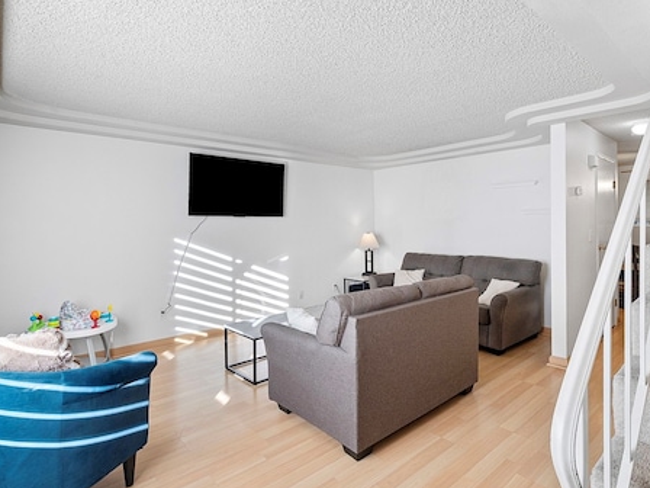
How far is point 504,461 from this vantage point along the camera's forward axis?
6.91ft

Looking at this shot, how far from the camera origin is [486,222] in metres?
4.94

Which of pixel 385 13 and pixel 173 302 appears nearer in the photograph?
pixel 385 13

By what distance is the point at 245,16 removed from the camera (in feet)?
6.22

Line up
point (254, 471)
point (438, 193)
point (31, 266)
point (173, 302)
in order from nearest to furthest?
1. point (254, 471)
2. point (31, 266)
3. point (173, 302)
4. point (438, 193)

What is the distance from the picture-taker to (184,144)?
4.62 meters

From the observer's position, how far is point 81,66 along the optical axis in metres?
2.58

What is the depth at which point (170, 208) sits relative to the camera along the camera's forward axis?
4637 mm

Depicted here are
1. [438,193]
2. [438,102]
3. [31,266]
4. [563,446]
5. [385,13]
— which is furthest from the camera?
[438,193]

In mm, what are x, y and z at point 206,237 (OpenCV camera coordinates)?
(-1378, -85, 4871)

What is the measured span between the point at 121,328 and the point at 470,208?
4.39m

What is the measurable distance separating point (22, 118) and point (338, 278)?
13.4ft

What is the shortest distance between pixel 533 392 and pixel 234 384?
8.05 feet

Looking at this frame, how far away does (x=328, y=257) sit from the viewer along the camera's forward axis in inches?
237

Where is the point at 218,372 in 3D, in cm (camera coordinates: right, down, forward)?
(-94, 117, 372)

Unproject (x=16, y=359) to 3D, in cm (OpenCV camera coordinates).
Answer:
(-130, 49, 185)

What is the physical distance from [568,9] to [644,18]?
0.36 m

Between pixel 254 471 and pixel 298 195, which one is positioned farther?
pixel 298 195

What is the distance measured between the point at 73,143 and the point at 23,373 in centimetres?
305

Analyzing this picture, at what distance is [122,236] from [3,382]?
9.34ft

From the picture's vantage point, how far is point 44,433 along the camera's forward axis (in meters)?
1.80

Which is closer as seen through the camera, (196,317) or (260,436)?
(260,436)

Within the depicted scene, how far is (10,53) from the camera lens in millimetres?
2424
